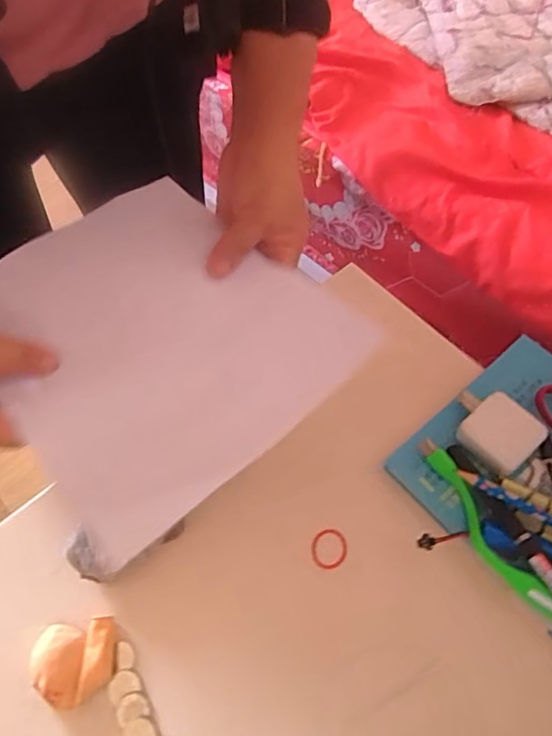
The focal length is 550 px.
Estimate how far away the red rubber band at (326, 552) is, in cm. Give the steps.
Endpoints: (329, 528), (329, 571)
Physical size ≈ 3.3 cm
Size in the image = 571 − 528 = 43 px
Distance from the camera = focal length × physical size / size in the image = 550 × 3.3 / 43 = 42.2 cm
